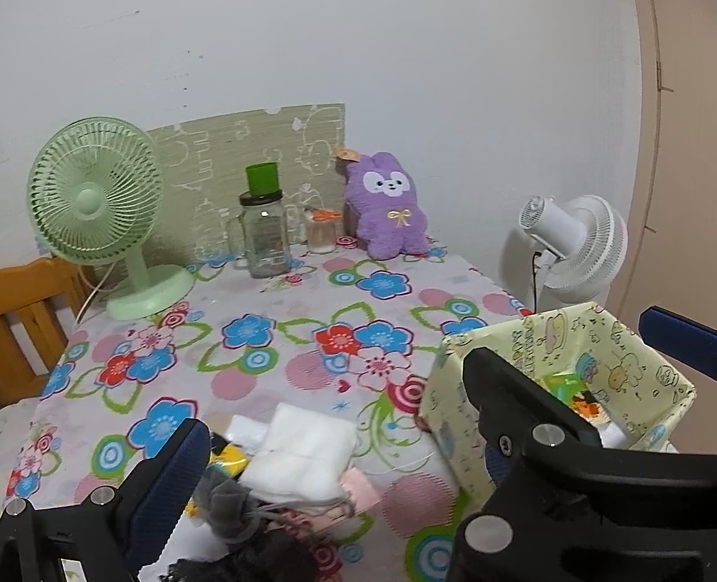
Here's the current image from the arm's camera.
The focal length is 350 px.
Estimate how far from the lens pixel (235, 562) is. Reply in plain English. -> The depth of pixel (235, 562) is 167 millimeters.
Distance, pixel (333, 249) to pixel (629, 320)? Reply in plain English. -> The direct distance between pixel (333, 249) and pixel (629, 320) works out to 1150 millimeters.
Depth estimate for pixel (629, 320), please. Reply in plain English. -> From where the picture was taken, pixel (629, 320) is about 1040 millimeters away.
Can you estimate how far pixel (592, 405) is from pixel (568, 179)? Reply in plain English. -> Pixel (568, 179) and pixel (592, 405) are 867 millimeters apart.
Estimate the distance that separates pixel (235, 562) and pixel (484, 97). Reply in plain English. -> In the real scene, pixel (235, 562) and pixel (484, 97) are separated by 911 millimeters, point to point.
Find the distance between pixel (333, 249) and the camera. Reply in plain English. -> The camera depth at pixel (333, 249) is 673 millimeters.
